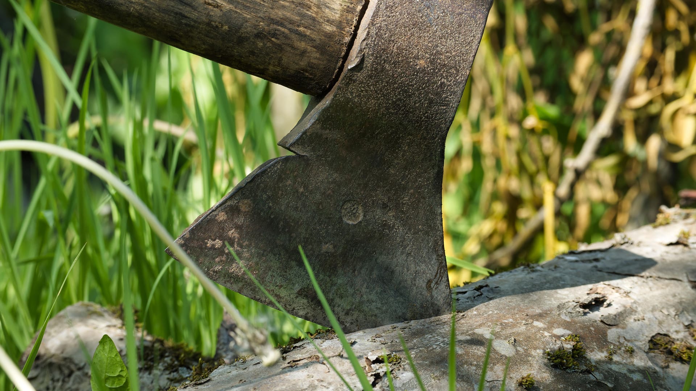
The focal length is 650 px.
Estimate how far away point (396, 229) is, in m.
0.416
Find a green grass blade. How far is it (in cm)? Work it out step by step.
Pixel: (129, 312)
Edges: (121, 209), (134, 390)
Apparent size = √((134 - 121)² + (390 - 209)²) = 181 px
Actual size ≈ 8.5 cm
Depth = focal length · actual size / apparent size = 650 · 8.5 / 181 = 30.5 cm
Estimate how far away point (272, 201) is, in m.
0.392
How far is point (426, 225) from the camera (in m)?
0.420
